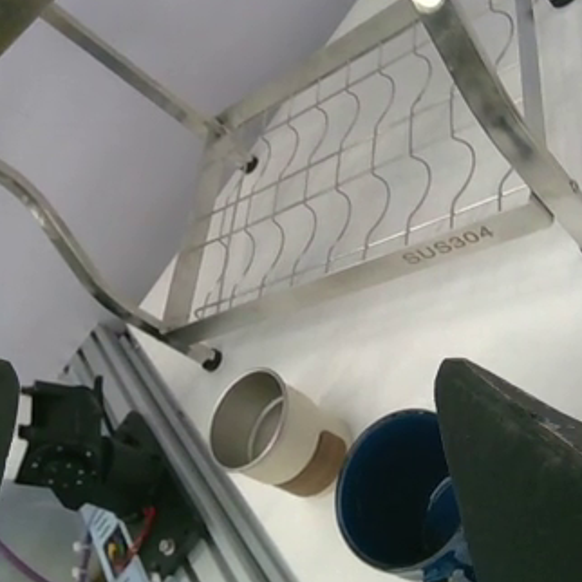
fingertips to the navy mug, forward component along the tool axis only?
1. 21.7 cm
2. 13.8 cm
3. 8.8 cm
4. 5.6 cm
3
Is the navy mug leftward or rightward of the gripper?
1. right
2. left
1
